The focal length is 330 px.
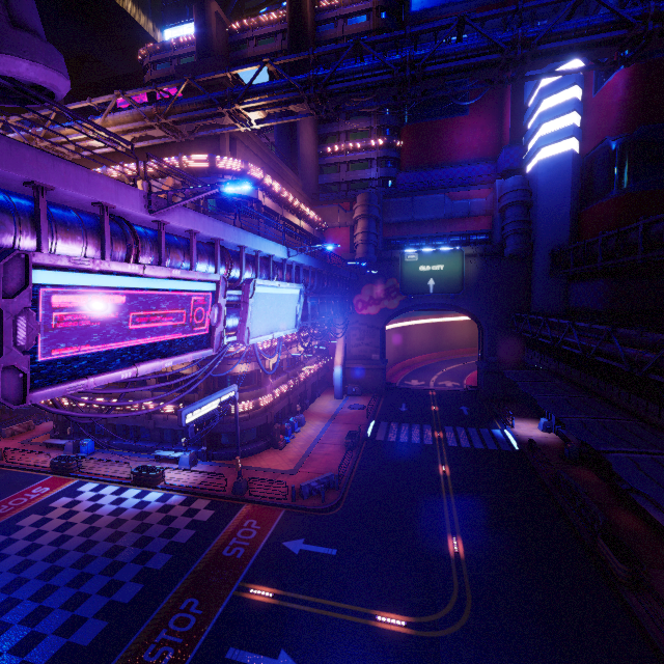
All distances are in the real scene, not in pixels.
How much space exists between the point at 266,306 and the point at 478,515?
675 inches

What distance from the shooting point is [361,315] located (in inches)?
1746

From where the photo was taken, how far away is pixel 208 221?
12.5 meters

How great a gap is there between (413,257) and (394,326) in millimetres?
19620

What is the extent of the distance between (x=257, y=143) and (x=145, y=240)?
25950mm

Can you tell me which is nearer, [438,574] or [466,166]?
[438,574]

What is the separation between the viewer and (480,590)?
1443cm

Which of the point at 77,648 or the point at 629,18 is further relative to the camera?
the point at 629,18

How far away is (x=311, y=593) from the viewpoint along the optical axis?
47.5ft

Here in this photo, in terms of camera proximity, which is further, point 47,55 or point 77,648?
point 77,648

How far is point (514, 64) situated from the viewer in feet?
54.7

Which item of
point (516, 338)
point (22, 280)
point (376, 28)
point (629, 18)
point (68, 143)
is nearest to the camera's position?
point (22, 280)

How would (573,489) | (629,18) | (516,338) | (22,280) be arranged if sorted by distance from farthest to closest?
(516,338), (573,489), (629,18), (22,280)

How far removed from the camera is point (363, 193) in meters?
40.5

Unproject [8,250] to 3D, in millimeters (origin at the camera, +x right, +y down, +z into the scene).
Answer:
(-6042, -1523, 6207)

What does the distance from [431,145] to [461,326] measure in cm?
3859

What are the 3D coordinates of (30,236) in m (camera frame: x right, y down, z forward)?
(-6.39, -2.04, 7.04)

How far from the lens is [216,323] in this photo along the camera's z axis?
12.9 meters

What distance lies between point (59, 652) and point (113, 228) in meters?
15.6

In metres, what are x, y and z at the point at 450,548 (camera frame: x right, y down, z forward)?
(6.05, 11.03, 16.92)

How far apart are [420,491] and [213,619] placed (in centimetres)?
1375

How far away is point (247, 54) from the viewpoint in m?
54.6

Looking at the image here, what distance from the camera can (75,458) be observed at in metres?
26.0
